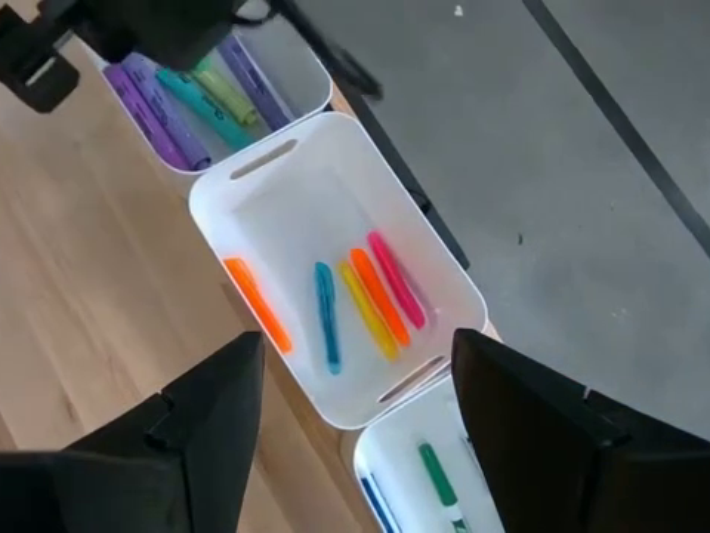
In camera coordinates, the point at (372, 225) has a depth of 41 centimeters.
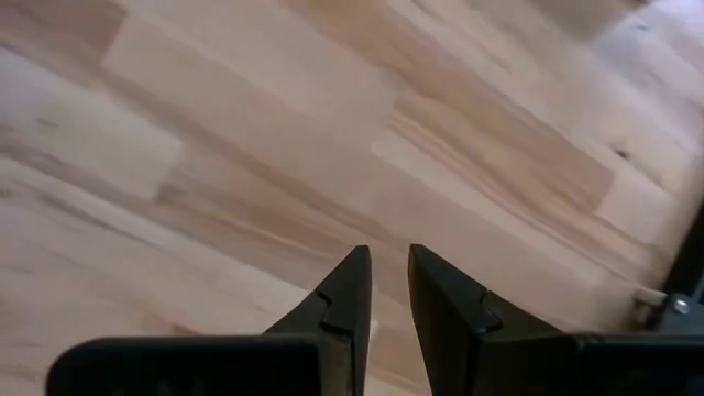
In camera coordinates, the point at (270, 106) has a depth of 19 centimeters.
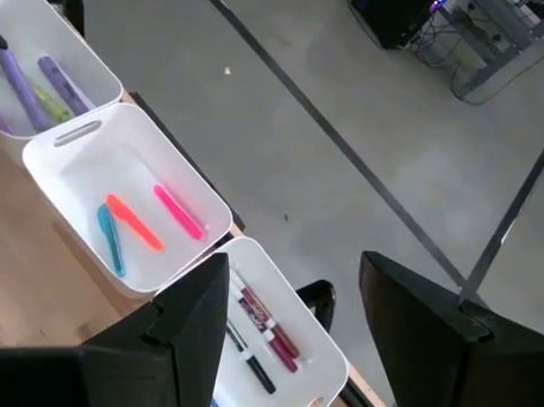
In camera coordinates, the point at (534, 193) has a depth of 253 centimeters.
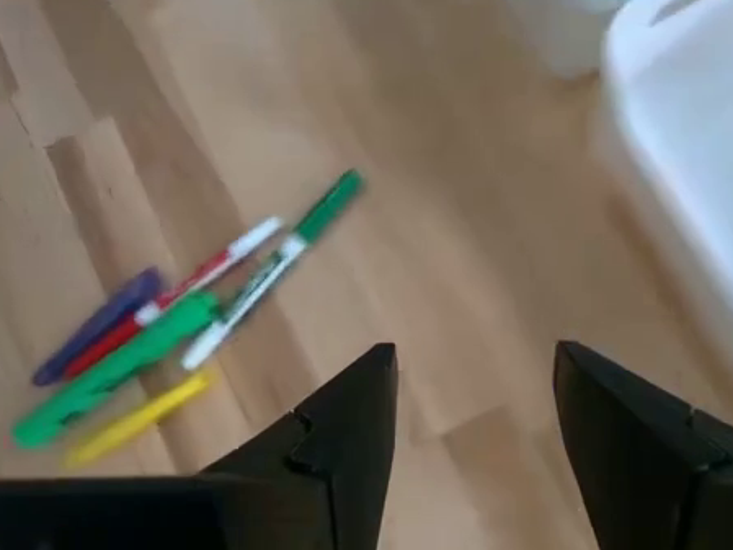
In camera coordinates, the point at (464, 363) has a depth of 27 centimeters.
